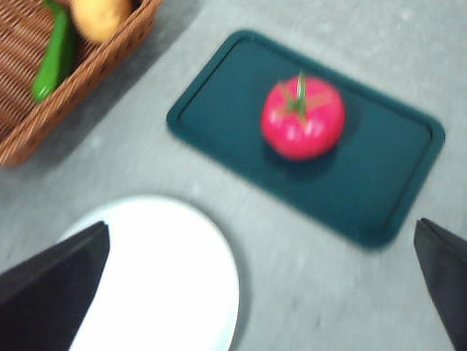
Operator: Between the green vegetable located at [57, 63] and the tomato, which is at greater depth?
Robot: the green vegetable
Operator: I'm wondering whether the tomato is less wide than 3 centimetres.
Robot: no
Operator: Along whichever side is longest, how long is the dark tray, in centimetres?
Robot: around 26.3 centimetres
